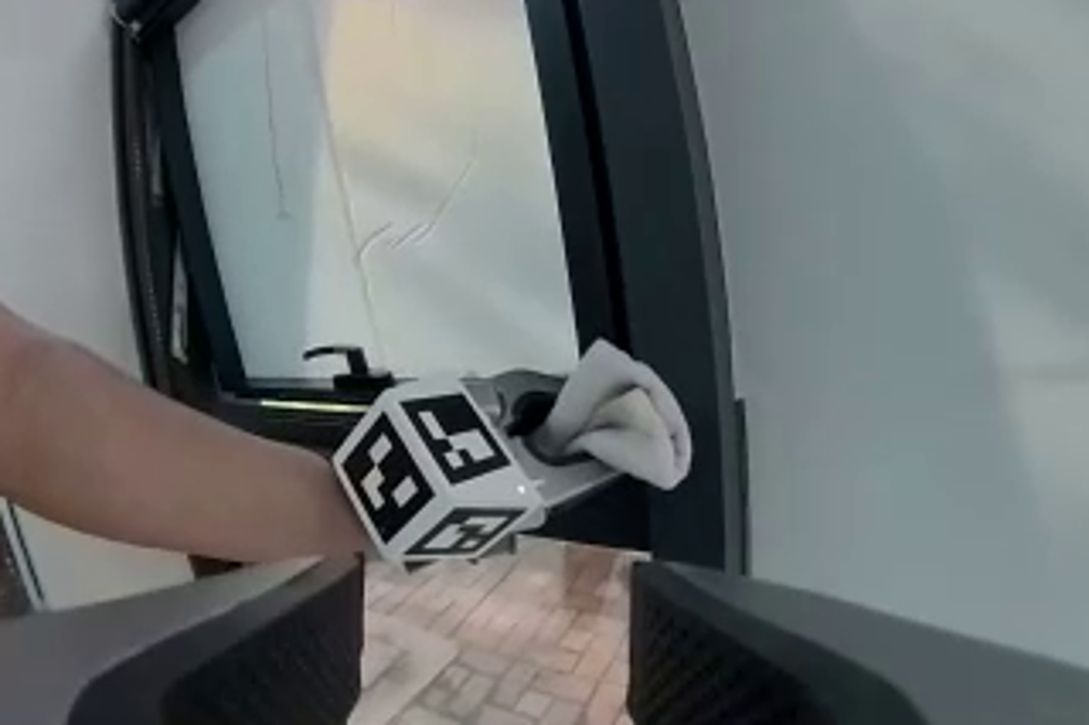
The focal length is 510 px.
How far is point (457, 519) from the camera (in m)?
0.235
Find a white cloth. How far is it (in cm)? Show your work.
Pixel: (621, 416)
Opposite edges: (561, 389), (687, 470)
Size in pixels = √((687 − 561)² + (470 − 389)²) = 150 px
True size ≈ 9.7 cm
Depth = focal length × true size / size in pixels = 510 × 9.7 / 150 = 33.0 cm
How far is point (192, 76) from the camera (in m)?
0.798
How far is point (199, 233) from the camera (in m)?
0.808
